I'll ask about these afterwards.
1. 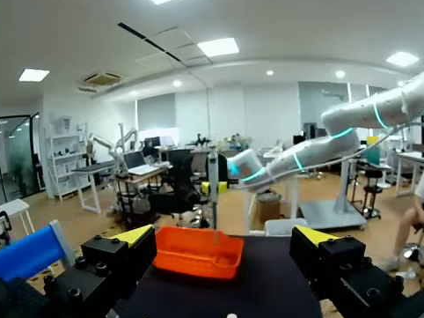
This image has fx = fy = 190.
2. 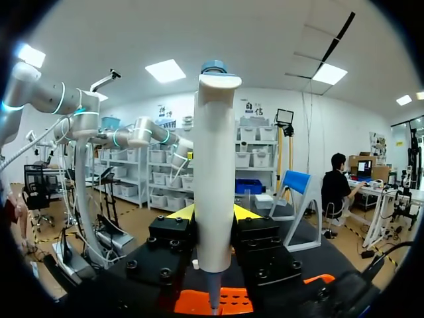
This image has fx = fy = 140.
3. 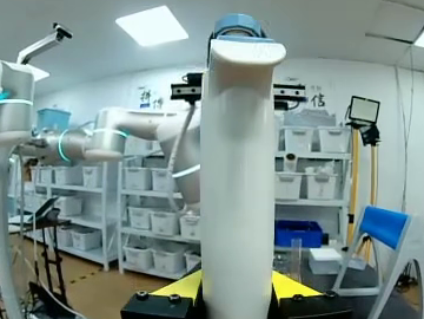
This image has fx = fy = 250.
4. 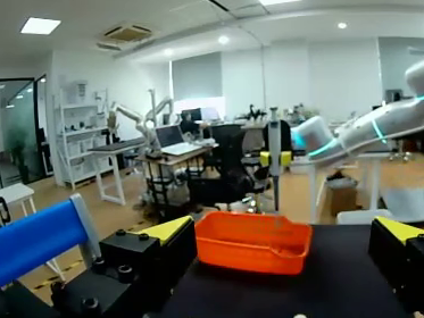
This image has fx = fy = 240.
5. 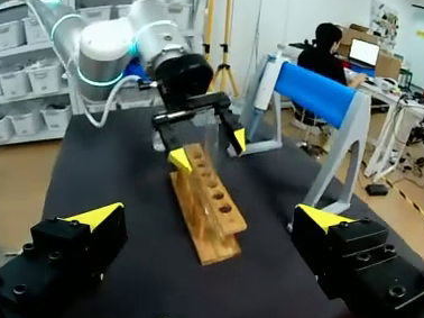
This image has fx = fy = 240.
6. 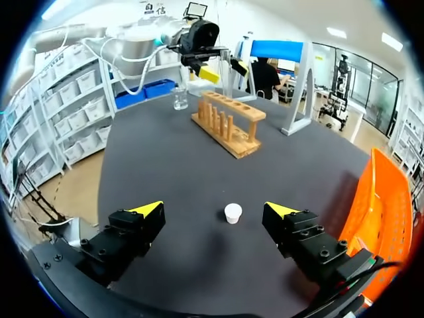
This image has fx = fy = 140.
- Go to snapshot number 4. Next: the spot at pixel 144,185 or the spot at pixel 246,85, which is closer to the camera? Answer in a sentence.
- Of the two, the spot at pixel 144,185 and the spot at pixel 246,85, the one nearest the camera is the spot at pixel 144,185.
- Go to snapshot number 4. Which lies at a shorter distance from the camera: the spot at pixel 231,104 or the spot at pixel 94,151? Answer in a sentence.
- Of the spot at pixel 231,104 and the spot at pixel 94,151, the shallower in depth is the spot at pixel 94,151.
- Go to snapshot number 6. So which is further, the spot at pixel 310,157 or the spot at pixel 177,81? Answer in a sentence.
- Of the spot at pixel 310,157 and the spot at pixel 177,81, the more remote from the camera is the spot at pixel 177,81.
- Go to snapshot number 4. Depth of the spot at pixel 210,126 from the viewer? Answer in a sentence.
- The distance between the lens and the spot at pixel 210,126 is 5.20 meters.
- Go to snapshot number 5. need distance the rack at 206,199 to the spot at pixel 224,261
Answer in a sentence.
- The distance from the rack at 206,199 to the spot at pixel 224,261 is 0.11 meters.
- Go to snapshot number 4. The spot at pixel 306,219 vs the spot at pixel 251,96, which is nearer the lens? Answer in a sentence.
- The spot at pixel 306,219 and the spot at pixel 251,96 differ in depth, and the closer of them is the spot at pixel 306,219.
